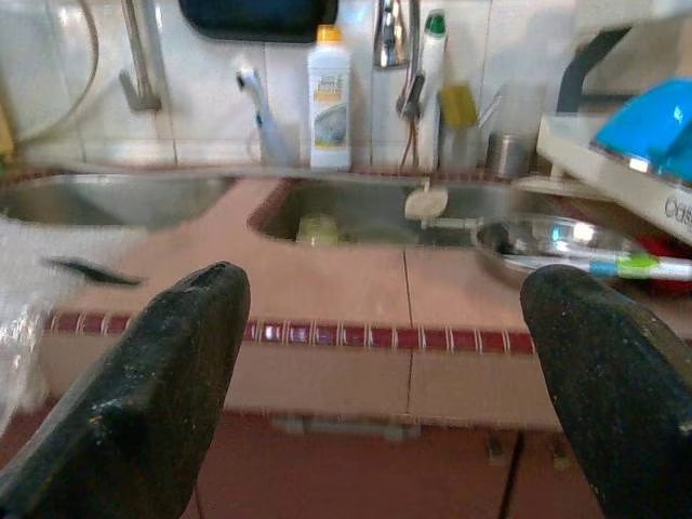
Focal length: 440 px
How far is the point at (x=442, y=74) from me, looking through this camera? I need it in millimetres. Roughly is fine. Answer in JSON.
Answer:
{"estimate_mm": 705}
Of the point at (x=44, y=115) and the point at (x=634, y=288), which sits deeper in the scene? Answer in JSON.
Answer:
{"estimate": "point at (x=44, y=115)"}
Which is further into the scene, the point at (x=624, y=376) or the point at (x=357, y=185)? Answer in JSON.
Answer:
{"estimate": "point at (x=357, y=185)"}
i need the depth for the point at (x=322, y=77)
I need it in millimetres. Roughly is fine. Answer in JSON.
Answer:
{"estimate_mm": 703}
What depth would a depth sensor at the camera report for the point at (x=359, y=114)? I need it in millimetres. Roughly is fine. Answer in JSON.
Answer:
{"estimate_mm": 790}
